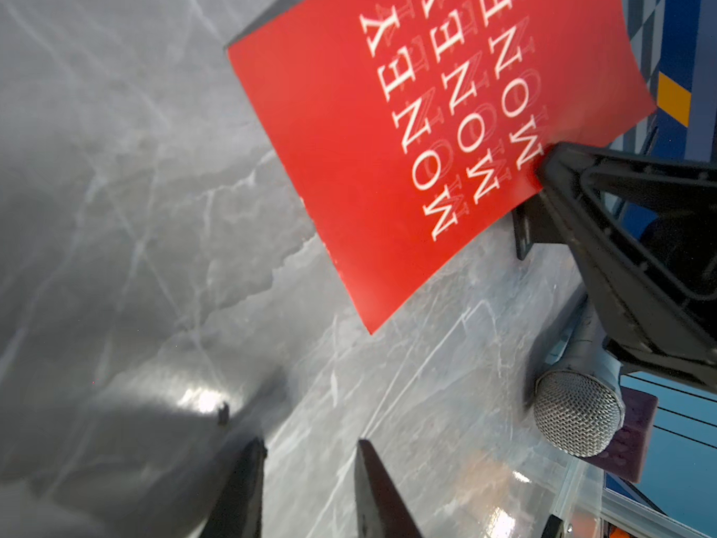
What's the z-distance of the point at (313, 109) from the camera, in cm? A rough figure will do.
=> 9 centimetres
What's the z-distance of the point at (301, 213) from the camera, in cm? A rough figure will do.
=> 10 centimetres
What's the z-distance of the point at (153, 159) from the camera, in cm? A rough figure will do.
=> 7 centimetres
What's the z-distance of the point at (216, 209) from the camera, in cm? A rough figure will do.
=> 8 centimetres
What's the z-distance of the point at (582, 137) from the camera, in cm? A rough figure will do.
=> 17 centimetres
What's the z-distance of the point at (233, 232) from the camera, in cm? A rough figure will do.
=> 8 centimetres
